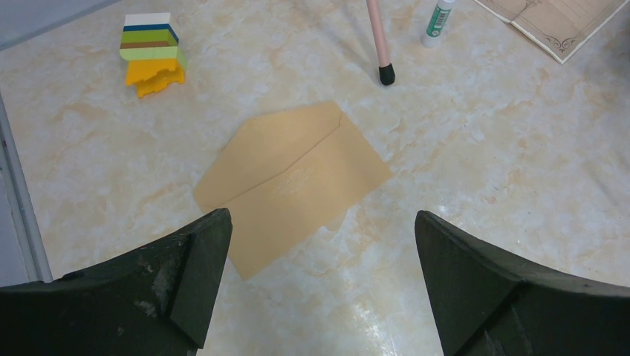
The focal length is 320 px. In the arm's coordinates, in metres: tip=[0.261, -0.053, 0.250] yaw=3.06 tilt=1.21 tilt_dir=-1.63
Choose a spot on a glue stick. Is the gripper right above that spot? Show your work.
Glue stick: pixel (432, 33)
Going straight down, the gripper lands at: (332, 261)
Gap right in the image ~ 0.136 m
Gap up in the image ~ 0.295 m
Image right, in the arm's axes = (cos(yaw), sin(yaw)) = (cos(3.06), sin(3.06)) = (-0.997, 0.082)
Image up, in the arm's axes = (-sin(yaw), cos(yaw)) = (-0.082, -0.997)
Move = gap right * image right + gap up * image up = 0.136 * (-0.997, 0.082) + 0.295 * (-0.082, -0.997) = (-0.160, -0.283) m
Goal = tip + move = (0.261, -0.053) + (-0.160, -0.283) = (0.101, -0.336) m
Length of the move = sqrt((-0.160)**2 + (-0.283)**2) = 0.325 m
Lined up (within 0.02 m)? 0.325 >= 0.02, so no
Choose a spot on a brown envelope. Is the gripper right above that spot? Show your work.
Brown envelope: pixel (298, 167)
Going straight down, the gripper lands at: (332, 261)
Gap right in the image ~ -0.043 m
Gap up in the image ~ 0.116 m
Image right, in the arm's axes = (cos(yaw), sin(yaw)) = (cos(3.06), sin(3.06)) = (-0.997, 0.082)
Image up, in the arm's axes = (-sin(yaw), cos(yaw)) = (-0.082, -0.997)
Move = gap right * image right + gap up * image up = -0.043 * (-0.997, 0.082) + 0.116 * (-0.082, -0.997) = (0.033, -0.119) m
Goal = tip + move = (0.261, -0.053) + (0.033, -0.119) = (0.294, -0.172) m
Length of the move = sqrt(0.033**2 + (-0.119)**2) = 0.123 m
Lined up (within 0.02 m)? 0.123 >= 0.02, so no
